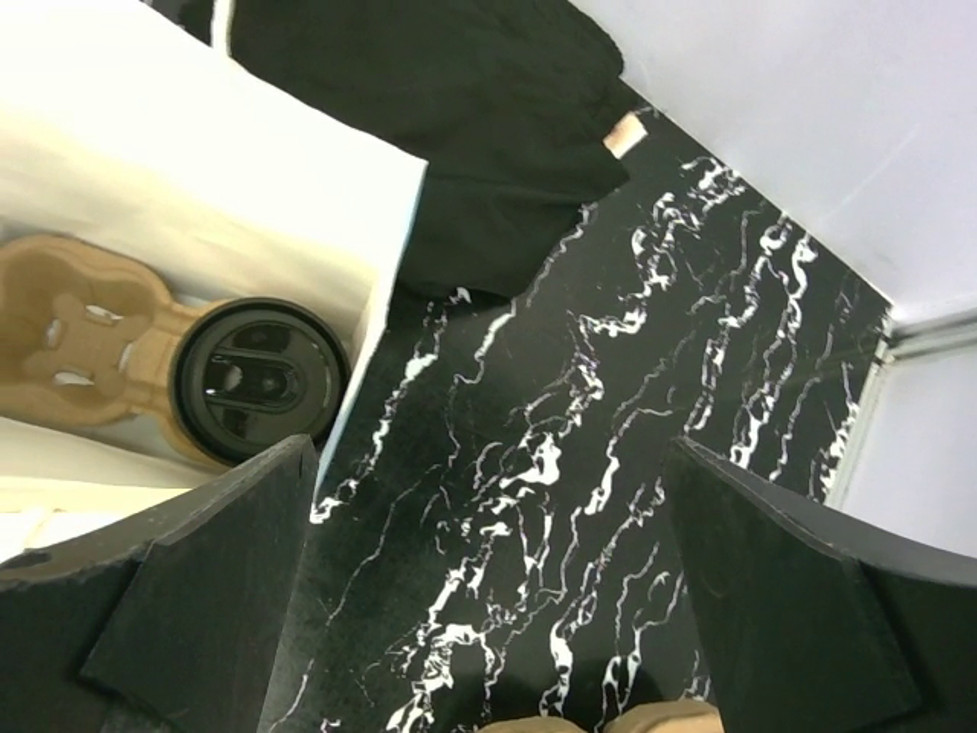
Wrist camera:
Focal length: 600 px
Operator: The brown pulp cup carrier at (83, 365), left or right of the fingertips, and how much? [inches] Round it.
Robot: 10 in left
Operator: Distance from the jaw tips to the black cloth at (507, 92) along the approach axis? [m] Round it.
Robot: 0.37 m
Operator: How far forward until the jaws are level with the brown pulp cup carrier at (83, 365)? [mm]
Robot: 169 mm
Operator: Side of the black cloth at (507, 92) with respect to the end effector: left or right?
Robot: Right
